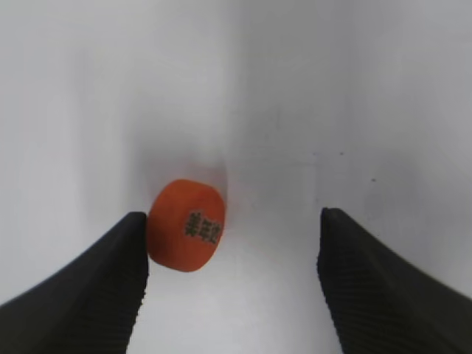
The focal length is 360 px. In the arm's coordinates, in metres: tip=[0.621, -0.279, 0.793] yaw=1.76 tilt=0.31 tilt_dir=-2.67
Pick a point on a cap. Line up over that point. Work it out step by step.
Cap: pixel (186, 225)
Where the gripper would land: (236, 226)
Offset right in the picture: about -0.014 m
Offset up in the picture: about 0.008 m
Picture right, in the arm's axes = (cos(yaw), sin(yaw)) = (cos(1.76), sin(1.76)) = (-0.188, 0.982)
Picture up, in the arm's axes = (-sin(yaw), cos(yaw)) = (-0.982, -0.188)
Move = offset right * picture right + offset up * picture up = -0.014 * (-0.188, 0.982) + 0.008 * (-0.982, -0.188) = (-0.005, -0.015) m
Goal = tip + move = (0.621, -0.279) + (-0.005, -0.015) = (0.616, -0.294) m
Distance to move = sqrt((-0.005)^2 + (-0.015)^2) = 0.016 m
Lined up to begin with (within 0.02 m)? 0.016 < 0.02, so yes
